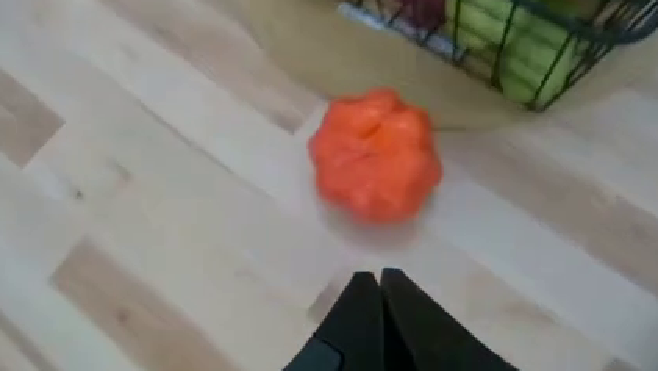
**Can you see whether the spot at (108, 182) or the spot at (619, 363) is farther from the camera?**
The spot at (108, 182).

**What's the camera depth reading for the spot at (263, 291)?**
Roughly 32.0 cm.

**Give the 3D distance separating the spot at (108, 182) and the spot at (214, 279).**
Roughly 10.6 cm.

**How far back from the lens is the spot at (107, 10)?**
Roughly 40.0 cm.

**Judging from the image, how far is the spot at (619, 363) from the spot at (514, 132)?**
Roughly 15.4 cm.

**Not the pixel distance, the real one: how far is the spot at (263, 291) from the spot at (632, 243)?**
Roughly 23.0 cm.

